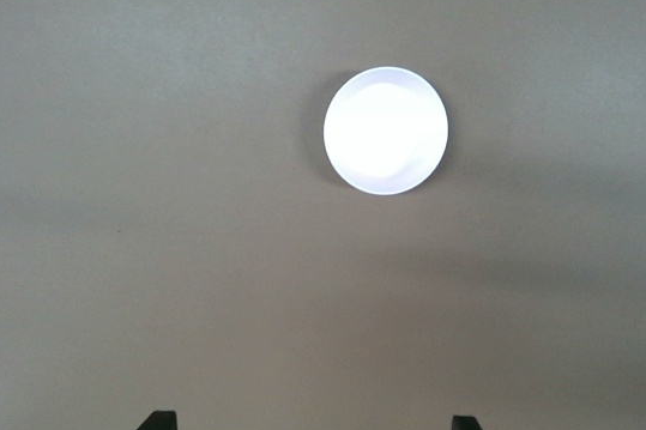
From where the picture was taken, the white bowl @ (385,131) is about 19.0 inches away.
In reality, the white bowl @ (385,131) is 4.9 inches wide.
